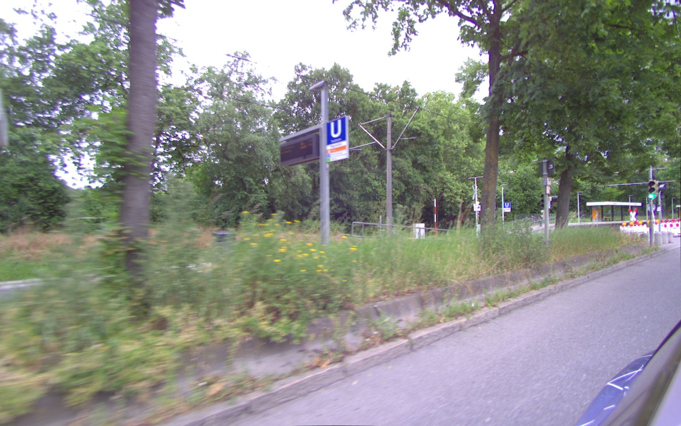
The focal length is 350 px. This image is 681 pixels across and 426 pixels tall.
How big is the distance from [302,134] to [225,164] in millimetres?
11938

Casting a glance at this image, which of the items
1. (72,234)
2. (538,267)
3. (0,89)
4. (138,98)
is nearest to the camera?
(72,234)

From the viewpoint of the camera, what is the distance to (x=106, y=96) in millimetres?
3450

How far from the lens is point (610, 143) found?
14.1 meters

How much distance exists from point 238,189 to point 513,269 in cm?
1893

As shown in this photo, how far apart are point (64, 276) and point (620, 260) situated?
12684 mm

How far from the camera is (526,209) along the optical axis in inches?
1871

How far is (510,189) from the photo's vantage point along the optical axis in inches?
1815

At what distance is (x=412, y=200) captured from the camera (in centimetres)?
3417

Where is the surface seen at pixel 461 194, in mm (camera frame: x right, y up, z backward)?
(15480, 1728, -43494)

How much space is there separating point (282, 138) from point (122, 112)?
620cm

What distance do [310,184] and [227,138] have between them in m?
10.5

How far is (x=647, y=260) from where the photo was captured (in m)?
11.1

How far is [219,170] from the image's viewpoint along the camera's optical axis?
77.6 feet

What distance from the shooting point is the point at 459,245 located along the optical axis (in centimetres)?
627

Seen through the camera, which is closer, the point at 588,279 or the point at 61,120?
the point at 588,279

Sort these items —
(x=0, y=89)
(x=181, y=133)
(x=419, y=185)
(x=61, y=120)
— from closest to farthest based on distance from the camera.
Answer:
(x=0, y=89), (x=61, y=120), (x=181, y=133), (x=419, y=185)

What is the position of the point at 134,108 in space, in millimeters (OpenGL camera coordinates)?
(-2036, 979, -3559)

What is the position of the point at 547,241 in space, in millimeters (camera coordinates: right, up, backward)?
(5104, -764, -8480)

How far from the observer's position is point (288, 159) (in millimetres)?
9280

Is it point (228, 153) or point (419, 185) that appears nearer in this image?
point (228, 153)

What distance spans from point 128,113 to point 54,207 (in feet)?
51.5

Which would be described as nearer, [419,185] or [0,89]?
[0,89]
